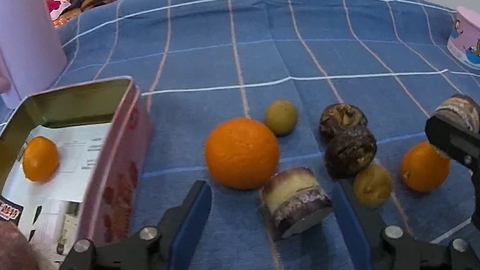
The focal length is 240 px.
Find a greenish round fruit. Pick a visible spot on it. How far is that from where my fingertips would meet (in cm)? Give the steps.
Where the fingertips would meet: at (270, 186), depth ≈ 13.1 cm
Greenish round fruit: at (281, 116), depth ≈ 17.9 cm
Ahead = object depth − fingertip depth = 17.9 − 13.1 = 4.8 cm
Right of the fingertips ≈ 0.9 cm
Down from the fingertips ≈ -3.9 cm
Total distance = √(ahead² + right² + down²) = √(4.8² + 0.9² + (-3.9)²) = 6.2 cm
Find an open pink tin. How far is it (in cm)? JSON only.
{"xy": [118, 169], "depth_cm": 12.4}
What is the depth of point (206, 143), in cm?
14.5
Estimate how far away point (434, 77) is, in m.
0.264
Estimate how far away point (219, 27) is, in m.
0.311
